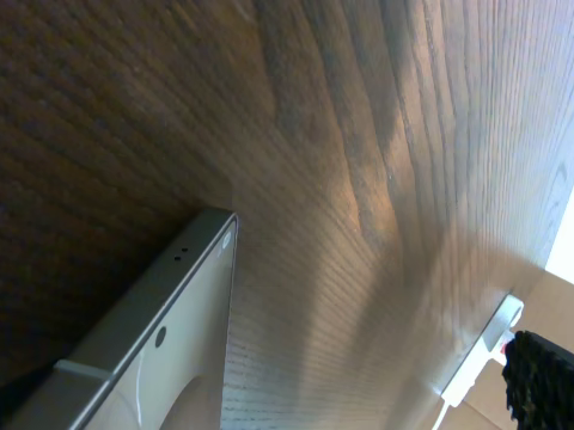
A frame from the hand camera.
Operator: am i right that the spot at x=292, y=303 is further from camera than the spot at x=568, y=213
Robot: no
Operator: How far is the spot at x=435, y=270 from me, looking through this camera? Roughly is fine.
Robot: The depth is 260 mm.
Operator: How far away does the spot at x=414, y=257 sit from the point where this was shot? Roughly is fine.
Robot: About 219 mm.
